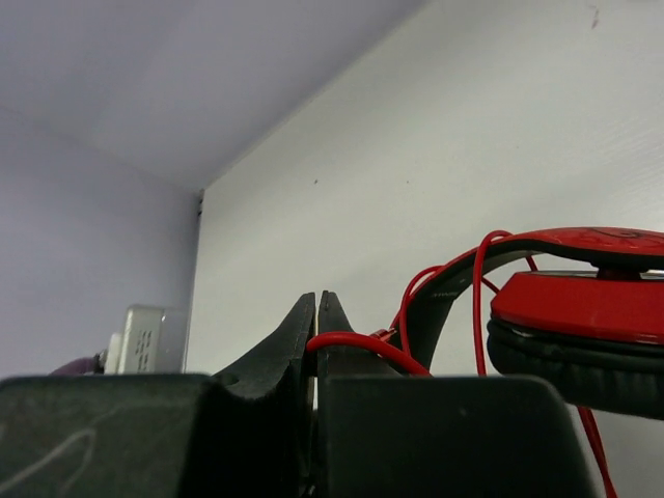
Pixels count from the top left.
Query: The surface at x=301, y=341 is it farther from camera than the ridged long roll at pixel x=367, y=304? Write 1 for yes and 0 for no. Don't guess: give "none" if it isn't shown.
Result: none
Query: earcup visible? Write 1 for yes and 0 for no.
Result: 1
